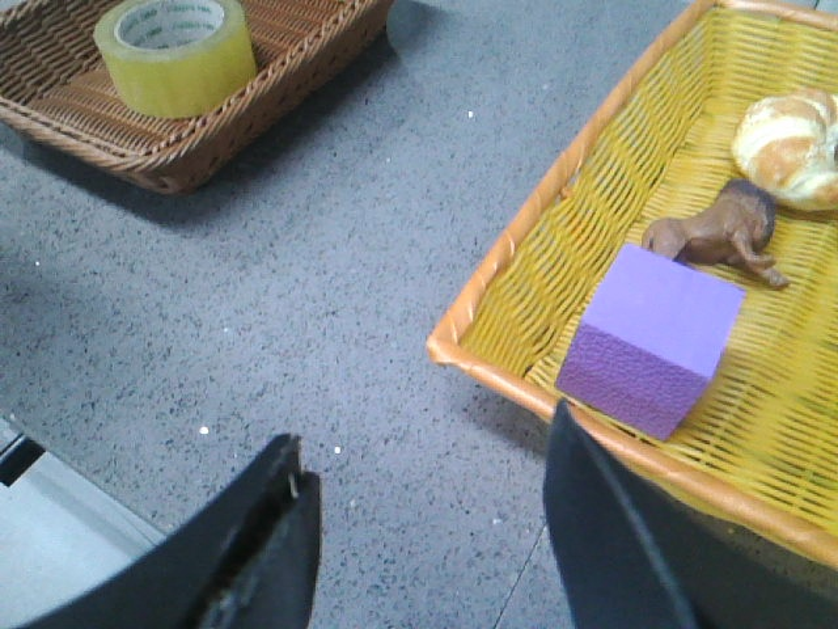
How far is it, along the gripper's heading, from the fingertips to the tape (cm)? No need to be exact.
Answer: That'd be 40 cm.
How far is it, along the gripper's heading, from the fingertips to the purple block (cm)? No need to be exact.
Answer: That'd be 16 cm.
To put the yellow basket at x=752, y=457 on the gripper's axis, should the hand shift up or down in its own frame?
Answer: Move down.
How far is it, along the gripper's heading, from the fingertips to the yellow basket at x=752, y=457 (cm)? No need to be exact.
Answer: That'd be 17 cm.
